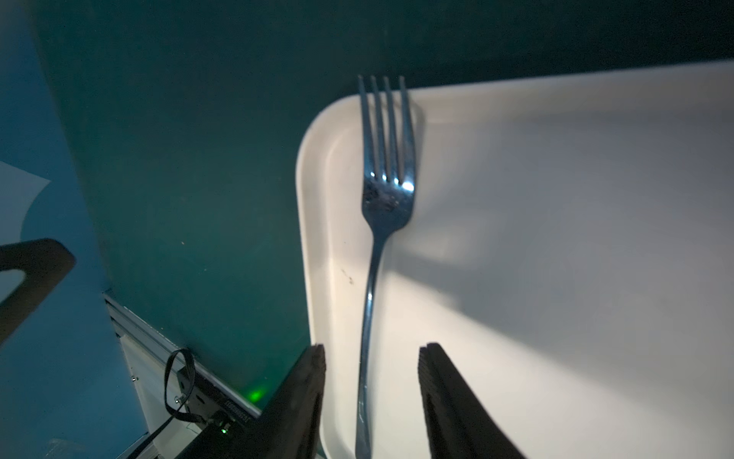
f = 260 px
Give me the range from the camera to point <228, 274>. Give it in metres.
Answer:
Its depth is about 0.194 metres.
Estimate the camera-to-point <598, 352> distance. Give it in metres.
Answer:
Close to 0.090 metres.
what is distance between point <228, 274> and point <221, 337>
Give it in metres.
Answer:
About 0.065 metres.
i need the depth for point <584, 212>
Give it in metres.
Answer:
It's 0.083 metres away.
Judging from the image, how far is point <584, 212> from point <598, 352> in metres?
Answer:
roughly 0.047 metres
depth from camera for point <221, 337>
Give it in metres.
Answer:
Approximately 0.222 metres.
